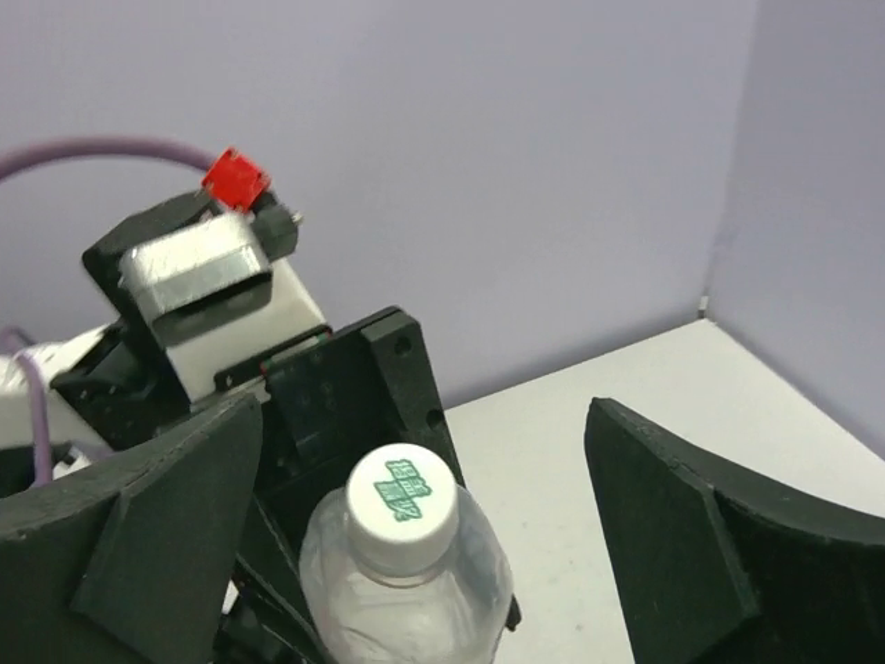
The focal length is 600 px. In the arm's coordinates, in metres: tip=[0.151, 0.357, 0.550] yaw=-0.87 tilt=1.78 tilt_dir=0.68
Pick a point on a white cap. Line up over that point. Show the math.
White cap: at (400, 491)
Where the gripper would land: (430, 459)
Gap right in the picture ≈ -0.009 m
Gap up in the picture ≈ -0.009 m
Picture right, in the arm's axes = (cos(yaw), sin(yaw)) = (cos(-0.87), sin(-0.87)) = (0.645, -0.764)
Picture up, in the arm's axes = (-sin(yaw), cos(yaw)) = (0.764, 0.645)
Move = gap right × picture right + gap up × picture up = -0.009 × (0.645, -0.764) + (-0.009) × (0.764, 0.645) = (-0.013, 0.001) m
Target = tip + move = (0.151, 0.357) + (-0.013, 0.001) = (0.138, 0.358) m
Length of the move = √((-0.013)² + 0.001²) = 0.013 m
Lined up before the move (within 0.02 m)? 0.013 < 0.02, so yes
